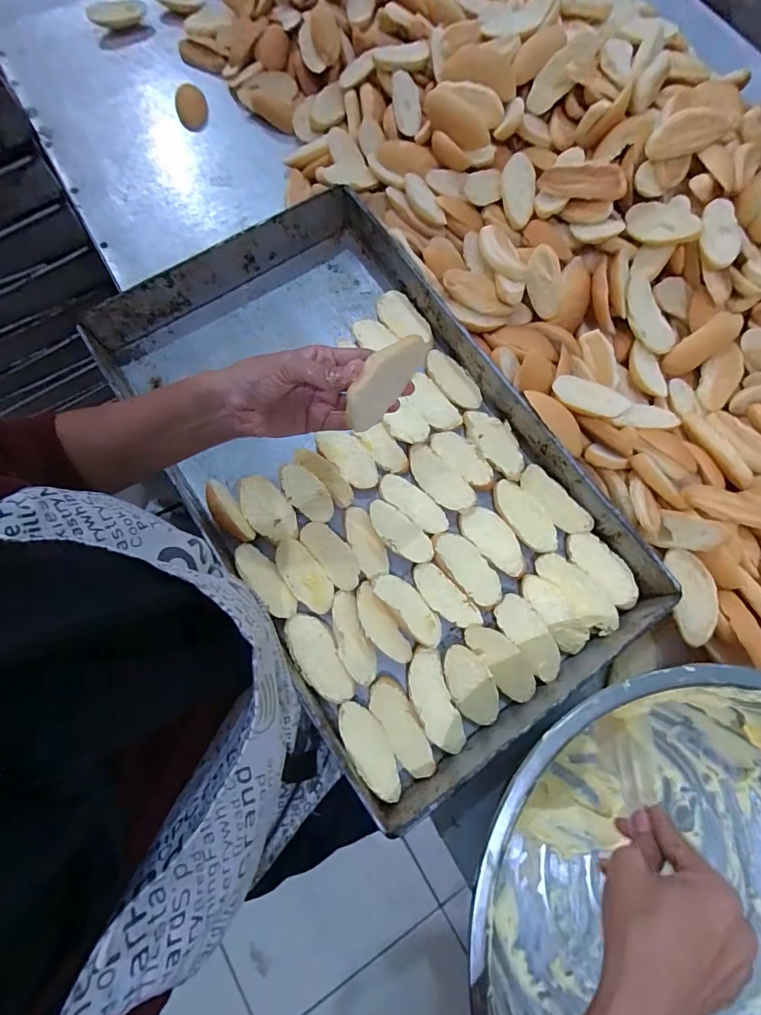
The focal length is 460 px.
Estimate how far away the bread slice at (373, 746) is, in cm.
44.2
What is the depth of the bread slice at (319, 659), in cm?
46.5
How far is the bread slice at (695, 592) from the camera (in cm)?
46.4
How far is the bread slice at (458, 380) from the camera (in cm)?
55.1
